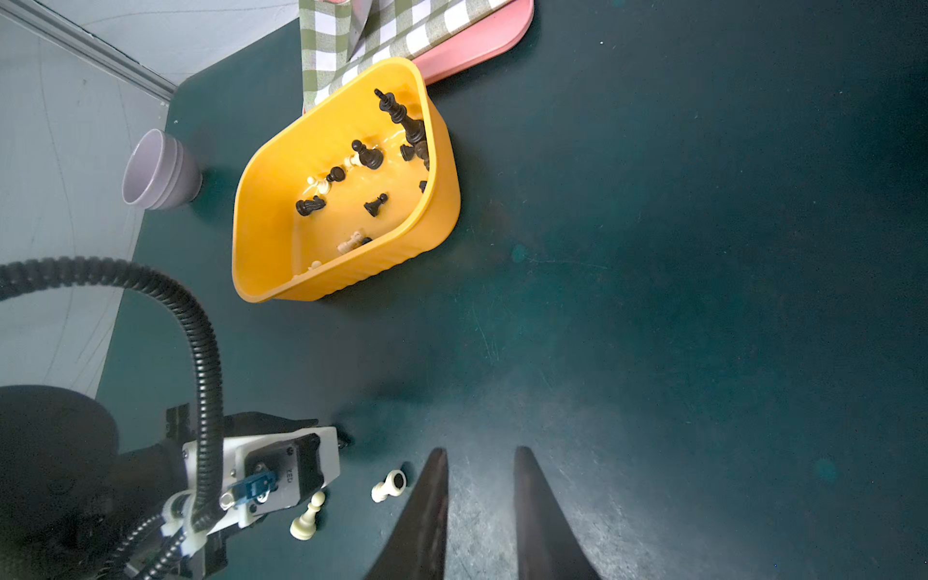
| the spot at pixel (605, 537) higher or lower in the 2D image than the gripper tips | lower |
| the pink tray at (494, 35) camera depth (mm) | 319 |
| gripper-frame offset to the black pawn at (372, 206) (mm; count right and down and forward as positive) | [-104, -5, +273] |
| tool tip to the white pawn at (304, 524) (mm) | 291 |
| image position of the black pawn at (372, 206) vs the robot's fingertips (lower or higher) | higher |
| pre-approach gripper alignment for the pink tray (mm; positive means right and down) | [+21, -150] |
